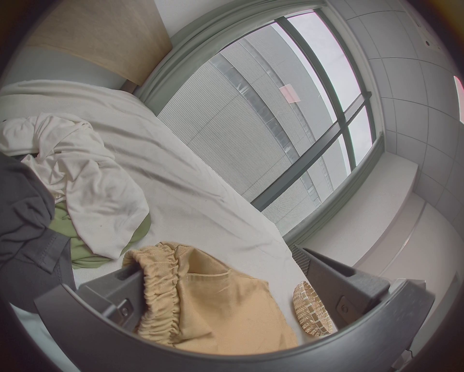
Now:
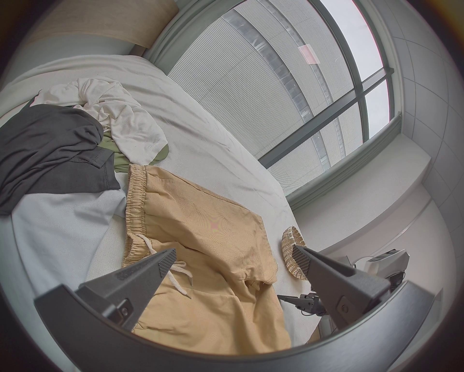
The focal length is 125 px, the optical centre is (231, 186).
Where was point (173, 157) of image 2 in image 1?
[157, 230]
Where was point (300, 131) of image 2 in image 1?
[290, 171]
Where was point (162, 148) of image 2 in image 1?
[140, 222]
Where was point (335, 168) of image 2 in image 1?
[328, 201]
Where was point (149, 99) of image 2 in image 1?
[130, 145]
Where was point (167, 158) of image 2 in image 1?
[148, 234]
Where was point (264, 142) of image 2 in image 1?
[256, 185]
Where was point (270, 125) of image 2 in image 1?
[261, 167]
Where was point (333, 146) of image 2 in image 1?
[323, 180]
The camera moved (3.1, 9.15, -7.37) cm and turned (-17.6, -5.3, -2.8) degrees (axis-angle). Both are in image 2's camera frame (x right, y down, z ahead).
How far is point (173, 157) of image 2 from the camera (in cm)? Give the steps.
Match in image 1: (157, 230)
Lens distortion: too large to triangulate
Depth by eye ≈ 32.7 cm
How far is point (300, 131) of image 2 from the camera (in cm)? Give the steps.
Match in image 1: (290, 171)
Lens distortion: too large to triangulate
Depth by eye ≈ 124.1 cm
